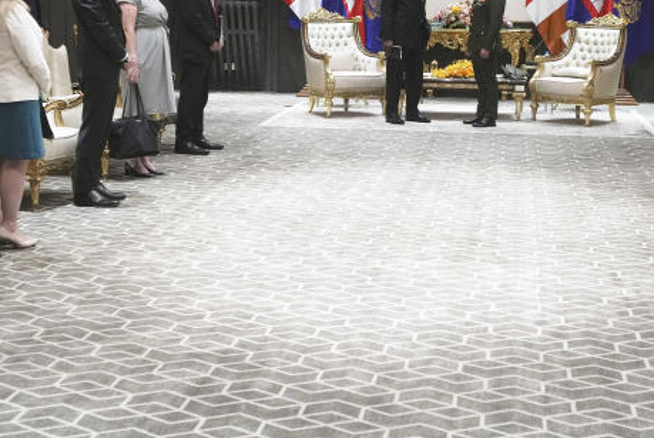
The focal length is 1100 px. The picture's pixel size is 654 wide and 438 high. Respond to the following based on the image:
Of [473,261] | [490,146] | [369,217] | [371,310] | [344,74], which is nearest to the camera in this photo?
[371,310]

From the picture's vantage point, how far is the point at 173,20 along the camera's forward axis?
9.08 m

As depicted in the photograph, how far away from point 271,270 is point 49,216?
1948 mm

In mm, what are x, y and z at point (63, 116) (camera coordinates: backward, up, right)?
(-8072, 753, -1928)

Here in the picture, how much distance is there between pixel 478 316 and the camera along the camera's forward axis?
492 cm

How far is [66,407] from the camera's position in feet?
12.5

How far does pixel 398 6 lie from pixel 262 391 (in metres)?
8.36

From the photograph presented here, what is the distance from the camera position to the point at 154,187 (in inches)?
313

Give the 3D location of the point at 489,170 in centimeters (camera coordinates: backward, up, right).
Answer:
(-891, 39, 132)

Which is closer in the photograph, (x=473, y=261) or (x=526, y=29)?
(x=473, y=261)

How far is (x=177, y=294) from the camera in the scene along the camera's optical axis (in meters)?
5.22

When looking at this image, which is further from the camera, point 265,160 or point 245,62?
point 245,62

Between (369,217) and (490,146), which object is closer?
(369,217)

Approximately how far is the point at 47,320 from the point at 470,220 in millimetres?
3063

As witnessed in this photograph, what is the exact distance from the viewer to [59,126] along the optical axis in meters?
7.58

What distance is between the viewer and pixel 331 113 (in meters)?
12.7

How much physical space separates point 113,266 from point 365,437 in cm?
254

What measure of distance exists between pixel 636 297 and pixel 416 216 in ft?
6.83

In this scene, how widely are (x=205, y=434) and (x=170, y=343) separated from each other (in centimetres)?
99

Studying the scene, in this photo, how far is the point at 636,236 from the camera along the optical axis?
21.5 feet

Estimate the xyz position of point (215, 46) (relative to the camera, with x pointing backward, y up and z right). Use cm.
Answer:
(-916, 144, -93)

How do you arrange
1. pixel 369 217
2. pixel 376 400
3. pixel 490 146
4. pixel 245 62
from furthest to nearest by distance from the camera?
1. pixel 245 62
2. pixel 490 146
3. pixel 369 217
4. pixel 376 400

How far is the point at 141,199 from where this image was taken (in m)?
7.52
